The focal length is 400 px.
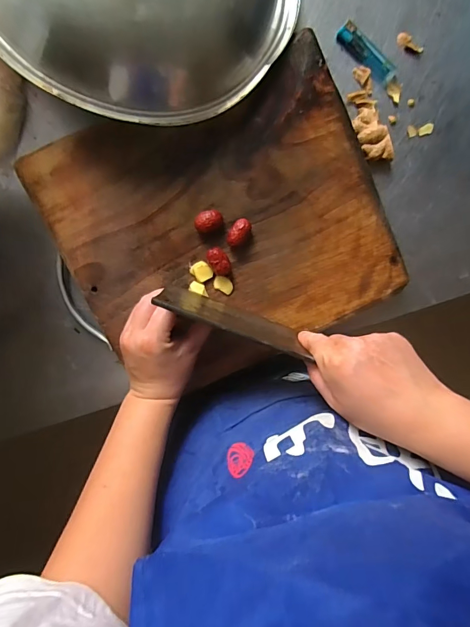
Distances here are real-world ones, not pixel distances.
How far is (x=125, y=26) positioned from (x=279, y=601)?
430mm

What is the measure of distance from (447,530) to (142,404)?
294mm

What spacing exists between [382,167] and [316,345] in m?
0.262

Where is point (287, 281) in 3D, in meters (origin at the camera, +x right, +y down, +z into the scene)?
(0.062, -0.037, 0.471)

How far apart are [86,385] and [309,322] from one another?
0.281 m

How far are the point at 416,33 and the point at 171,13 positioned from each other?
0.297 m

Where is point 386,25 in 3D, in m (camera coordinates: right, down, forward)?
(0.175, -0.332, 0.465)

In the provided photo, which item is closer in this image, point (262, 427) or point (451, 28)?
point (262, 427)

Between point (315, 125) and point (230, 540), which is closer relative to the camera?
point (230, 540)

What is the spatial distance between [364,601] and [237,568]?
60 mm

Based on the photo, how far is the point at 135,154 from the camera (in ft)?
1.439

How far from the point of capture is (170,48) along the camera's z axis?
38.9cm

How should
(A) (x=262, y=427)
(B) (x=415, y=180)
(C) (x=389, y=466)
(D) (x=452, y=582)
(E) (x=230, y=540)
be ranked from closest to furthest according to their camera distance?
(D) (x=452, y=582) < (E) (x=230, y=540) < (C) (x=389, y=466) < (A) (x=262, y=427) < (B) (x=415, y=180)

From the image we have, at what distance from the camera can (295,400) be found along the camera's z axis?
40.9 centimetres

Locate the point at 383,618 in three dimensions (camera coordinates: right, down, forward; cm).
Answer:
(5.7, 11.7, 15.5)

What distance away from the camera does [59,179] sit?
0.436 m

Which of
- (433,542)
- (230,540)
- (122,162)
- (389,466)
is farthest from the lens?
(122,162)

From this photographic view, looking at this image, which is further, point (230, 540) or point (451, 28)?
point (451, 28)

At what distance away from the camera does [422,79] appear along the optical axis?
47.7cm

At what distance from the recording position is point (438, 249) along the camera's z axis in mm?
504

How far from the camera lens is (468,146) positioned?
49.3cm

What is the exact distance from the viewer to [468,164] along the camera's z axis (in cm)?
49.5

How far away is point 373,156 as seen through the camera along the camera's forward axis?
1.535 ft
